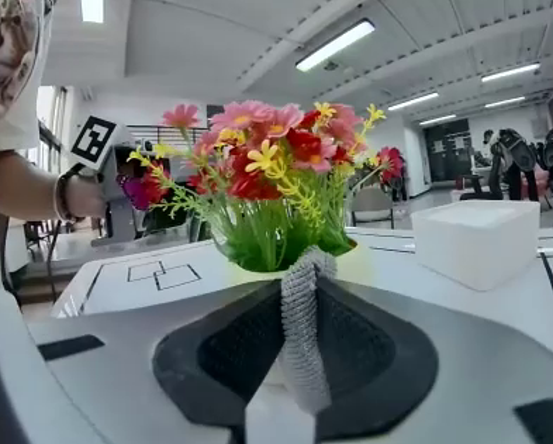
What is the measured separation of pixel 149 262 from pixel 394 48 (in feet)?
13.16

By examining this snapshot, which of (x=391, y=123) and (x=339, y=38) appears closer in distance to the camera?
(x=339, y=38)

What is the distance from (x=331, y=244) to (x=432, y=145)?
6.56 metres

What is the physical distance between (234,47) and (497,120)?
614.4cm

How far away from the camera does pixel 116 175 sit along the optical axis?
0.686 ft

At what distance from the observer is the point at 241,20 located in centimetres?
181.5

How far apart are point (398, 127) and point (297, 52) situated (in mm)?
3383

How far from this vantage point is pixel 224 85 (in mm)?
3426

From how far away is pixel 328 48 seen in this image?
78.22 inches

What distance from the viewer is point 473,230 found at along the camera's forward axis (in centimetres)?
15.8

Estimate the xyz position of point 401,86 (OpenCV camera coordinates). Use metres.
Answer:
(2.866, -3.016, 3.701)

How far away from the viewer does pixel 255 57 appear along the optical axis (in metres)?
2.63

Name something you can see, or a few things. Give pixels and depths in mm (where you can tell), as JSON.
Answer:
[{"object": "green stems", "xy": [270, 233]}, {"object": "white box", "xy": [486, 238], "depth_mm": 147}]

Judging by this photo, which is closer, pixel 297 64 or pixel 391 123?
pixel 297 64

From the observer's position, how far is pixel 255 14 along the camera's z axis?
174.1cm

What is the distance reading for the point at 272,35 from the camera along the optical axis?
215.1cm

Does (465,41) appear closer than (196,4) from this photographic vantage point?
No

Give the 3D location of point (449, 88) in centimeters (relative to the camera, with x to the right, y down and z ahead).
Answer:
(411.8, -301.7, 339.7)
